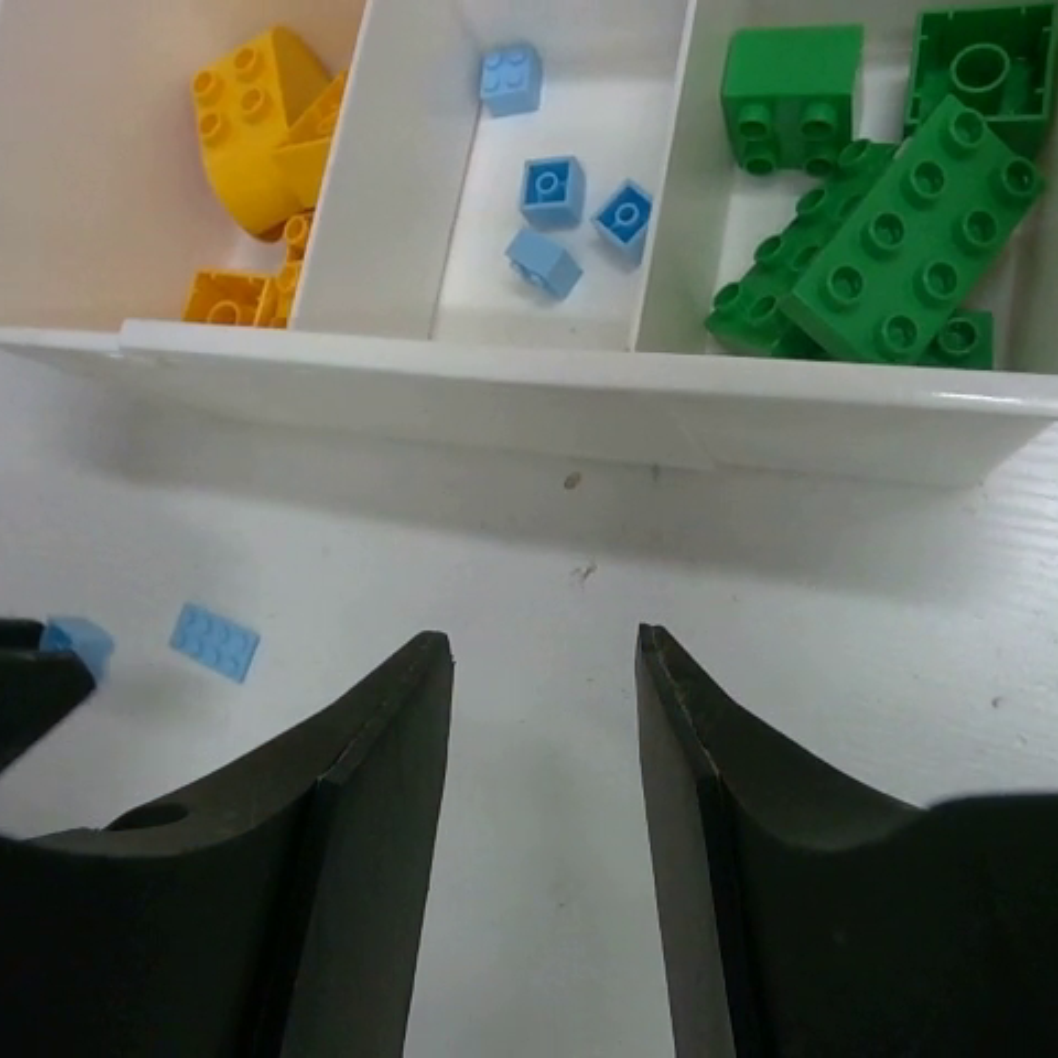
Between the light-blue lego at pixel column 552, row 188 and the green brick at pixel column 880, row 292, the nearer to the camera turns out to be the green brick.
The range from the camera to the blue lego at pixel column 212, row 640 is 28.1 cm.
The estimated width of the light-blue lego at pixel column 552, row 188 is 1.9 cm.
